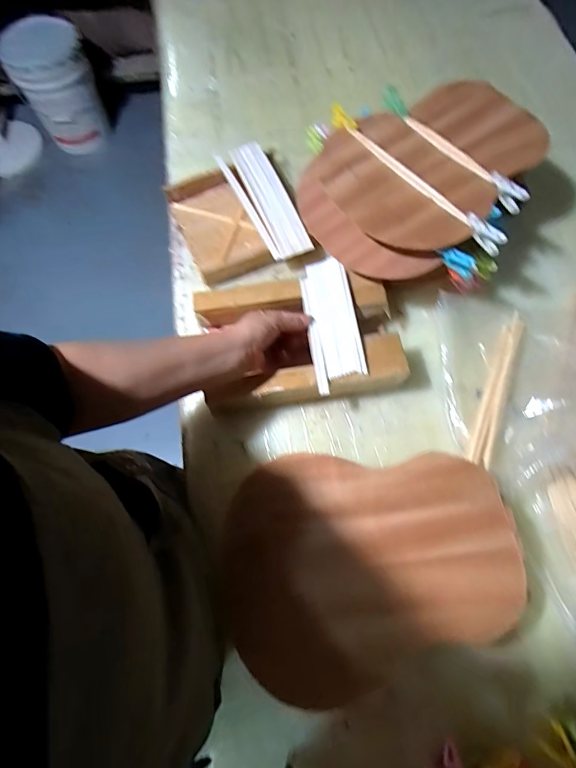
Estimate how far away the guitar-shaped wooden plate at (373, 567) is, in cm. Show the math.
Endpoints: (222, 582), (527, 582)
Actual span ~ 33.8 cm
Span in pixels = 527 - 222 = 305 px
Focal length ~ 400 px
Depth = focal length * actual span / span in pixels = 400 * 33.8 / 305 = 44.3 cm
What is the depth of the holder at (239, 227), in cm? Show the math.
Endpoints: (217, 157), (268, 264)
Actual span ~ 20.2 cm
Span in pixels = sqrt((268 - 217)**2 + (264 - 157)**2) = 119 px
Depth = focal length * actual span / span in pixels = 400 * 20.2 / 119 = 67.9 cm
